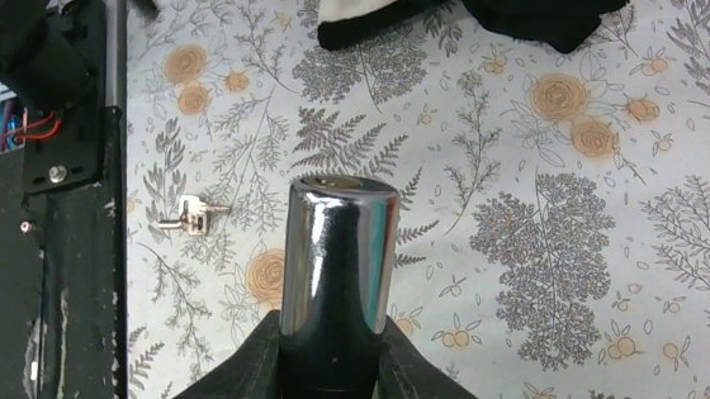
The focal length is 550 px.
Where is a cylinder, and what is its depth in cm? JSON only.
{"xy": [345, 207], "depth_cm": 9.7}
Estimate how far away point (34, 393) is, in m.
0.389
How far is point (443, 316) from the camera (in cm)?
35.2
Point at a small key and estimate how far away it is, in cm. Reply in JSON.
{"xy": [195, 212], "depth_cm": 41.5}
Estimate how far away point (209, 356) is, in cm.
37.6
